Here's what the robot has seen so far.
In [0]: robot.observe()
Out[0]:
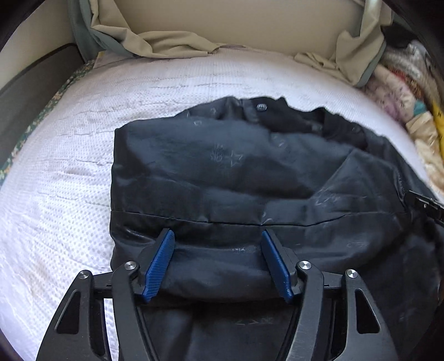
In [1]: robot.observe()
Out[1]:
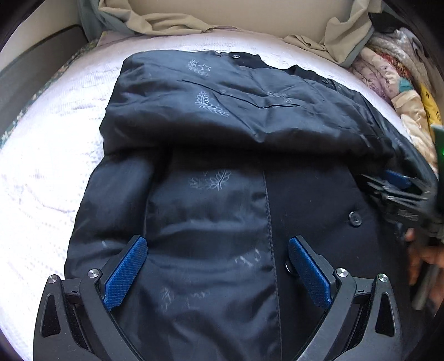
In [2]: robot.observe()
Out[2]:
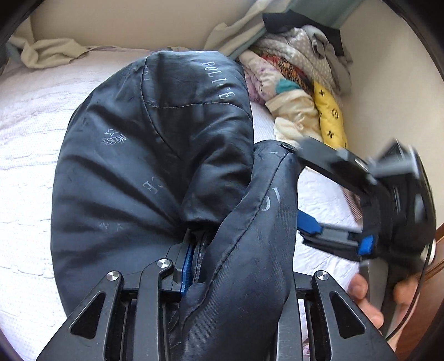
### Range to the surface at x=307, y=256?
From the lens, the surface at x=307, y=256 is about 12.8 inches away.

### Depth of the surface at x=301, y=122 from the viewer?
By my estimate, the surface at x=301, y=122 is 22.2 inches from the camera.

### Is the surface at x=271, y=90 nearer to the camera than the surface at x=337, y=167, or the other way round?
Between the surface at x=337, y=167 and the surface at x=271, y=90, the one more in the foreground is the surface at x=337, y=167.

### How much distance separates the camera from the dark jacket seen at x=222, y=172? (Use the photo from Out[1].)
The range from the camera to the dark jacket seen at x=222, y=172 is 4.9 inches.

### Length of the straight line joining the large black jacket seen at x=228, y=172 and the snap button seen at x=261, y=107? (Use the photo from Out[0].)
The large black jacket seen at x=228, y=172 and the snap button seen at x=261, y=107 sit about 5.5 inches from each other.

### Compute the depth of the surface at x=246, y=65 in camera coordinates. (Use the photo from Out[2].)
The distance between the lens and the surface at x=246, y=65 is 23.0 inches.

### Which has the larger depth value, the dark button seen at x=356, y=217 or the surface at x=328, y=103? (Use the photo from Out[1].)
Comparing the dark button seen at x=356, y=217 with the surface at x=328, y=103, the object at greater depth is the surface at x=328, y=103.

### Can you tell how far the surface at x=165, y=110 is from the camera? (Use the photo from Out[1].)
The surface at x=165, y=110 is at a depth of 4.6 inches.

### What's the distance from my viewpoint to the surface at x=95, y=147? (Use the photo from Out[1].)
The surface at x=95, y=147 lies at roughly 6.2 inches from the camera.

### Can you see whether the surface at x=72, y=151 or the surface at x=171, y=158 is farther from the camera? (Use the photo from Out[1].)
Of the surface at x=72, y=151 and the surface at x=171, y=158, the camera is farther from the surface at x=72, y=151.

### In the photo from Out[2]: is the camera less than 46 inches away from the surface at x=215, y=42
yes

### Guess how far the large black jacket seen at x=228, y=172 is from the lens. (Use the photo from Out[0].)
The large black jacket seen at x=228, y=172 has a depth from the camera of 5.2 inches.

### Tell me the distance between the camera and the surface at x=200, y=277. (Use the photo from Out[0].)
The distance between the lens and the surface at x=200, y=277 is 3.7 inches.

